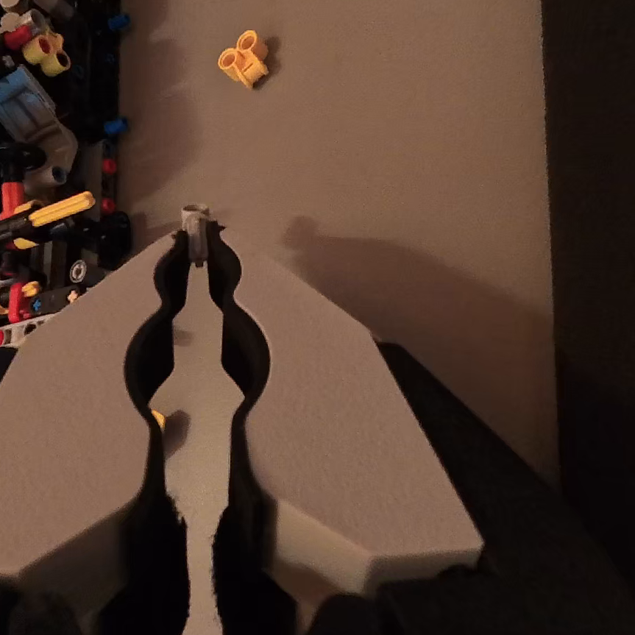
Q1. Estimate depth: the spot at pixel (589, 133).
A) 196 millimetres
B) 128 millimetres
A1. B)

Q2. Depth order question: does the spot at pixel (455, 633) come after the spot at pixel (531, 200) going away from the camera?
A) Yes
B) No
A2. B)

Q3. depth from camera for the spot at pixel (93, 146)
A) 205 millimetres
B) 401 millimetres
C) 105 millimetres
A3. A)

Q4. If I'm looking through this camera, how far away is the spot at pixel (154, 143)?
A) 66 millimetres
B) 116 millimetres
C) 37 millimetres
D) 204 millimetres
A4. D)

Q5. Please give distance of the spot at pixel (93, 146) from the spot at pixel (455, 633).
A) 112 millimetres
B) 196 millimetres
A5. B)

